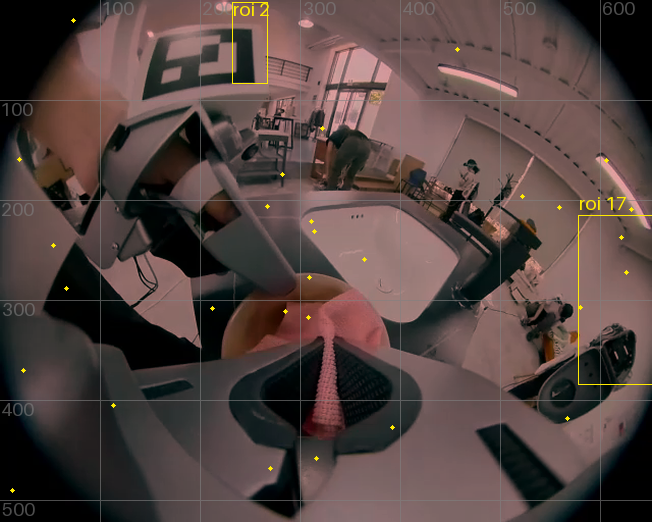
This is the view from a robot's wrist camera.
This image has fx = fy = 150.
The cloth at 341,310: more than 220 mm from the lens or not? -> no
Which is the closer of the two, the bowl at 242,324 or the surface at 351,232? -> When the bowl at 242,324 and the surface at 351,232 are compared by distance to the camera, the closer is the bowl at 242,324.
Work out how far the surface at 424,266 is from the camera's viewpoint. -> Relative to the camera, the surface at 424,266 sits at a depth of 431 mm.
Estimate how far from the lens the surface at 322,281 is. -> The photo places the surface at 322,281 at a depth of 138 mm.
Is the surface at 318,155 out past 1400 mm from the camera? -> yes
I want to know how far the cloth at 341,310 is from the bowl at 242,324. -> The cloth at 341,310 and the bowl at 242,324 sit about 81 mm from each other.
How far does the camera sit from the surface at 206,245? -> From the viewpoint of this photo, the surface at 206,245 is 67 mm away.
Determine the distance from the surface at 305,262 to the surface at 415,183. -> Measured in 3D, the distance from the surface at 305,262 to the surface at 415,183 is 3887 mm.
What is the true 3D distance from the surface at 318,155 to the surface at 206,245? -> A string stretched from the surface at 318,155 to the surface at 206,245 would measure 2758 mm.
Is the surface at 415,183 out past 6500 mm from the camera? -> no
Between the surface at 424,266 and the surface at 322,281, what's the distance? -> Straight-line distance, the surface at 424,266 to the surface at 322,281: 418 mm.
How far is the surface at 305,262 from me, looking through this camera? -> The camera is separated from the surface at 305,262 by 213 mm.
